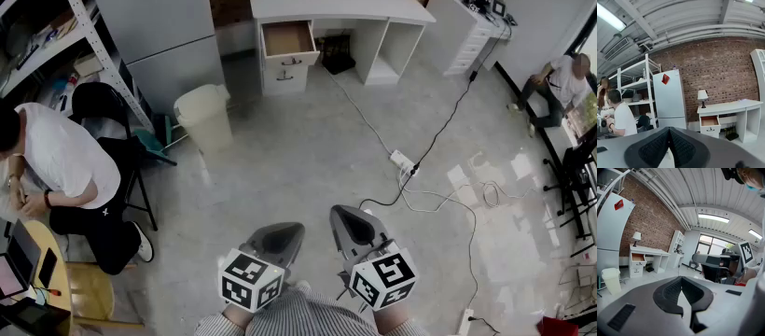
| the spot at pixel (642, 75) vs the spot at pixel (643, 125) depth delta | 1.11 meters |
| larger camera distance the spot at pixel (656, 28) or the spot at pixel (725, 111) | the spot at pixel (656, 28) |
| the spot at pixel (713, 98) observed depth | 1.67 meters |
| point-to-point distance the spot at pixel (611, 47)–the spot at pixel (725, 111) | 3.56 meters |
| the spot at pixel (611, 47) depth estimate | 1.58 meters |
| the spot at pixel (692, 52) depth (from camera) | 1.91 meters |
